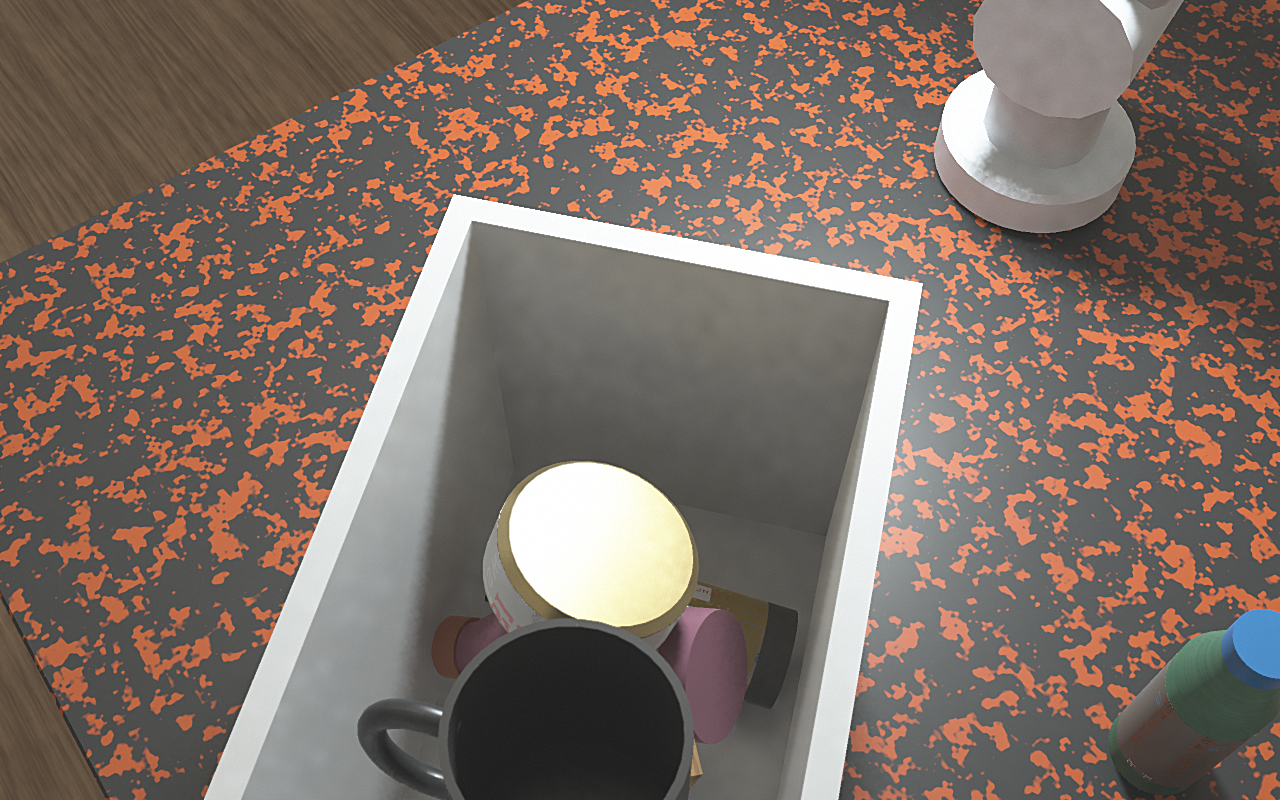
In three-dimensional space, how far apart are the can seen at column 590, row 552 and the bottle seen at column 1200, row 706? Round it.
0.27 metres.

camera to the bottle seen at column 1200, row 706 distance pls
Round it.
0.57 metres.

Is the can seen at column 590, row 552 in excess of 0.22 metres from the lens?
Yes.

what depth is the mug seen at column 548, row 721 at
Round it.
0.50 metres.

For the log: distance between the surface at column 873, row 707 and the mug seen at column 548, row 721? Round it.
0.23 metres.

